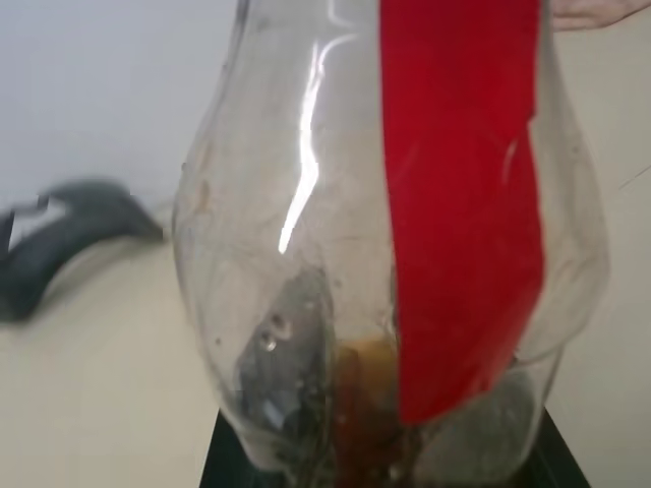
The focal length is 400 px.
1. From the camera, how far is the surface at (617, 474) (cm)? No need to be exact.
14
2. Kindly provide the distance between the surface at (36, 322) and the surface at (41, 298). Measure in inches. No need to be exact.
1
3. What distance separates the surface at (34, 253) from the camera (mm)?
435
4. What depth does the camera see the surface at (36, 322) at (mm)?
438
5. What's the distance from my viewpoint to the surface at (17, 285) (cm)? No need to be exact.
42
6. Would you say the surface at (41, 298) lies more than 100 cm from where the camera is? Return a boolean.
false
